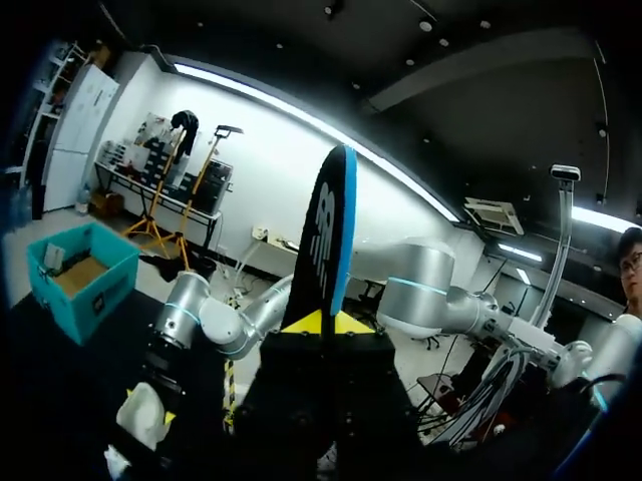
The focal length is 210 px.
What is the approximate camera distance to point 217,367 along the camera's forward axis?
0.47 m

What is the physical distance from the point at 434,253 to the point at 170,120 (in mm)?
3688

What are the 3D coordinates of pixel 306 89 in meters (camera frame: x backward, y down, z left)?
(-2.479, -2.088, 0.269)

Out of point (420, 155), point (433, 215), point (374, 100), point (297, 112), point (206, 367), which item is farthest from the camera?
point (433, 215)

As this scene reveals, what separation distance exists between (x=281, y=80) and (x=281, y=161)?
1.24m

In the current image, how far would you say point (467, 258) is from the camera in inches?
168.46

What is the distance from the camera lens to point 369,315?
329.2 cm

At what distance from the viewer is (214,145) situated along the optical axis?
75.63 inches

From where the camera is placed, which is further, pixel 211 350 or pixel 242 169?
pixel 242 169

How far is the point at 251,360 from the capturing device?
1485mm

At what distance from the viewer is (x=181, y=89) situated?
85.52 inches

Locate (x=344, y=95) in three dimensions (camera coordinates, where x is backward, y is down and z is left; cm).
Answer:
(-262.0, -207.8, -28.3)

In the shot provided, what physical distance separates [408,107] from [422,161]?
3.494 ft

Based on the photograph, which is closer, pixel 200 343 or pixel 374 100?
pixel 200 343

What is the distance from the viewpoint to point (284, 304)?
555 mm

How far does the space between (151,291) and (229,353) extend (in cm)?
178.0

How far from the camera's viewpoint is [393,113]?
281.4 cm

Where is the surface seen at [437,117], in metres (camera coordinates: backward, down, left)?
(-2.355, -1.690, -1.601)

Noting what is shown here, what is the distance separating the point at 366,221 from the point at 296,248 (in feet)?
4.61

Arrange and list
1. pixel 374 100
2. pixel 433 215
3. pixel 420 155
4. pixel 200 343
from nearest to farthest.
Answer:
1. pixel 200 343
2. pixel 374 100
3. pixel 420 155
4. pixel 433 215

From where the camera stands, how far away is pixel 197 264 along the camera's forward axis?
2.17m

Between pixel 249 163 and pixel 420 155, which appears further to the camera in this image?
pixel 420 155

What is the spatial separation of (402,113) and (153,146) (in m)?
3.67
